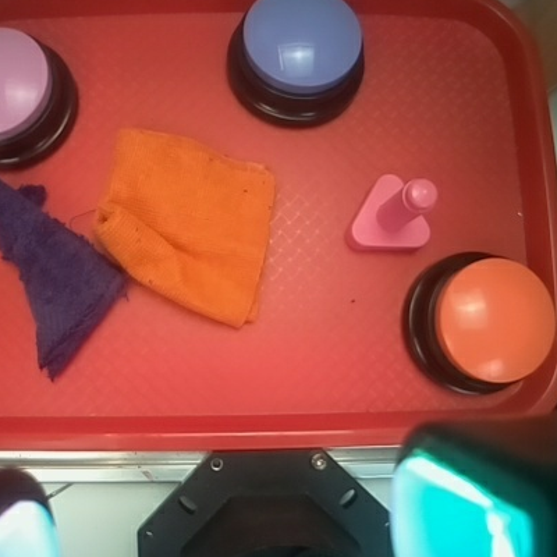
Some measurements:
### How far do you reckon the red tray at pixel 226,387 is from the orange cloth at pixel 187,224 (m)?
0.102 m

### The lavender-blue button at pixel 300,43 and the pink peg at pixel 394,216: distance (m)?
0.116 m

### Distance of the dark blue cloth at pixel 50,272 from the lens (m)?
0.281 m

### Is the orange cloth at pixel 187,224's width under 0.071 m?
no

